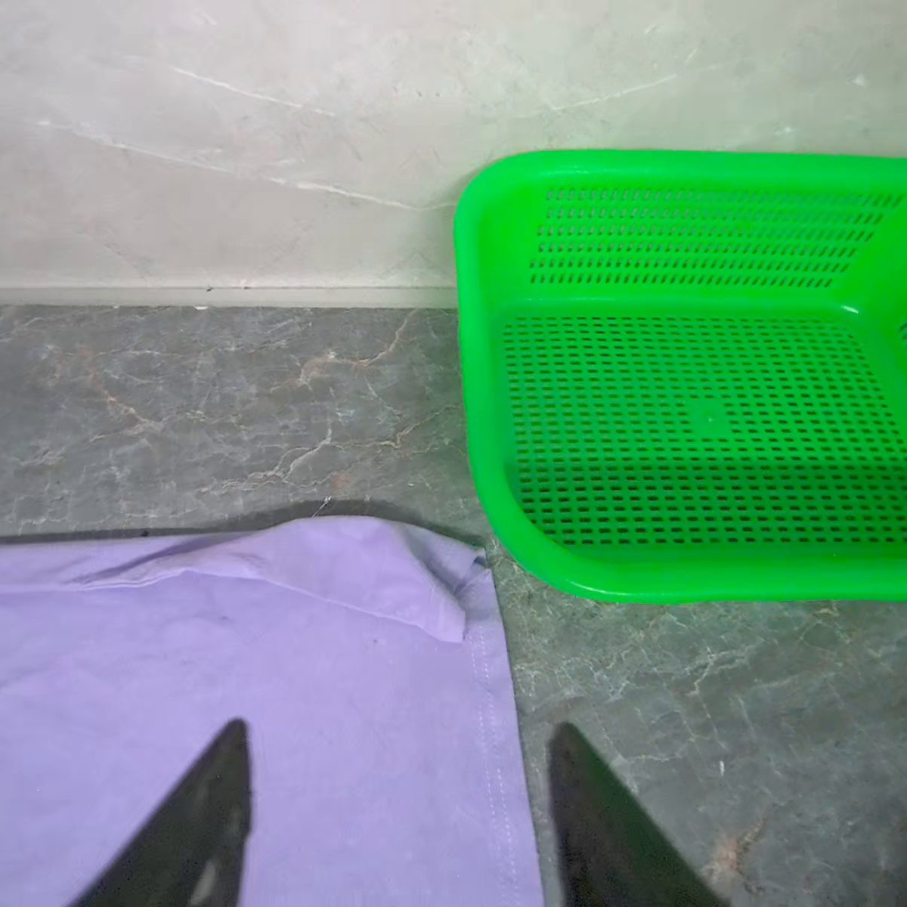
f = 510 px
hem position in the image: 486,707
